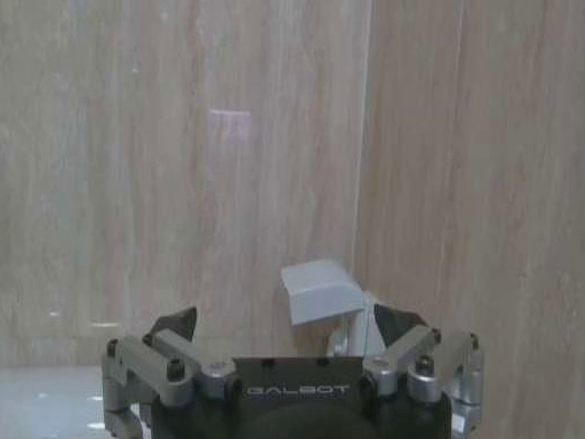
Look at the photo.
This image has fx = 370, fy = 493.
I need to know if the surface at column 584, row 113 is closer than 15 cm to the camera. True or false?
false

Report the depth value at the surface at column 480, row 86. Tell me briefly.
That's 43.4 cm.

Which is more close to camera, the surface at column 179, row 79 or the surface at column 491, row 23? Tell me briefly.
The surface at column 491, row 23, I think.

Estimate the true distance between the surface at column 491, row 23 and the surface at column 480, row 86. Tell me briefly.
roughly 5.3 cm

110 cm: is the surface at column 299, row 146 farther than that from the camera? True or false?
false

